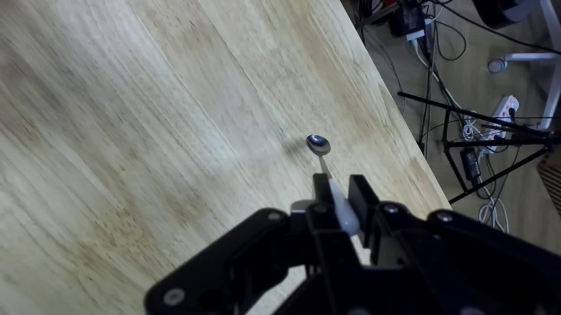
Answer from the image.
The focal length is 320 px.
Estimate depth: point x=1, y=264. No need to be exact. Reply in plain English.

Depth: 23 cm.

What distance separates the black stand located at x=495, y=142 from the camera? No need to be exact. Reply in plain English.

122 cm, roughly.

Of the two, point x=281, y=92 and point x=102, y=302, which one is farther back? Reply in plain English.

Looks like point x=281, y=92.

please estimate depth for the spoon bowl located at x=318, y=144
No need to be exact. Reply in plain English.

Estimated at 31 cm.

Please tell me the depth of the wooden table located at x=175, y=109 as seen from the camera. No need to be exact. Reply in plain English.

28 cm, roughly.

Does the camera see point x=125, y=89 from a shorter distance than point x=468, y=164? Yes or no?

yes

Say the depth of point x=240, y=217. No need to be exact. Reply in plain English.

It's roughly 30 cm from the lens.

